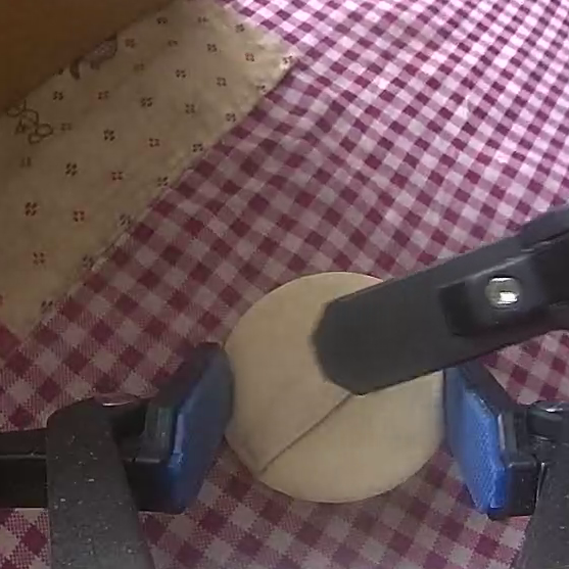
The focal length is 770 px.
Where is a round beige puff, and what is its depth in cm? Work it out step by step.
Position in the image: (320, 442)
Edge pixels: (261, 298), (387, 489)
Size in the image = sqrt((387 - 261)^2 + (489 - 298)^2) = 229 px
True size ≈ 4.6 cm
Distance = focal length * true size / size in the image = 770 * 4.6 / 229 = 15.5 cm
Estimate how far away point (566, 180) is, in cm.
23.7
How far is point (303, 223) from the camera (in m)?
0.197
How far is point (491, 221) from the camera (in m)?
0.217
